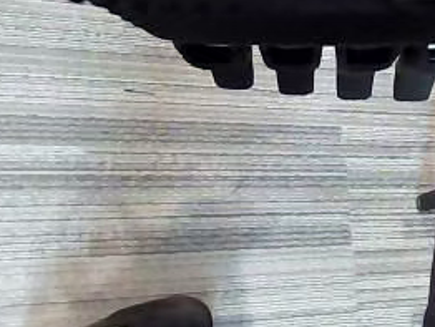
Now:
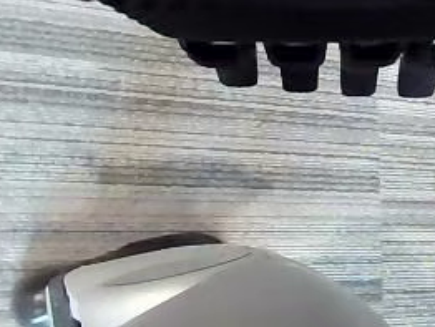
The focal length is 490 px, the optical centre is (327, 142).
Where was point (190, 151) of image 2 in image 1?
[171, 220]
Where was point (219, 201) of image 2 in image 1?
[201, 264]
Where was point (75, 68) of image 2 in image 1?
[65, 154]
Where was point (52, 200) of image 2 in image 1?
[47, 274]
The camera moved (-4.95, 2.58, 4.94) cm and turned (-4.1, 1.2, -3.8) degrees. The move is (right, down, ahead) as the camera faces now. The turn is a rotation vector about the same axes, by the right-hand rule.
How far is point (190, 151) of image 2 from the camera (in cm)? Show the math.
Match in image 1: (171, 220)
Lens distortion: small
Without the rotation = (171, 220) rotated by (4.1, -1.2, 3.8) degrees = (157, 174)
Parallax in x = 157 - 190 = -33 px
Pixels from centre = 157 - 327 = -170 px
Depth = (focal length * move right - pixels from centre * move ahead) / parallax = (490 * (-4.95) - (-170) * 4.94) / (-33) = (-2425.5 - (-839.8)) / (-33) = -1585.7 / (-33) = 48.1 cm
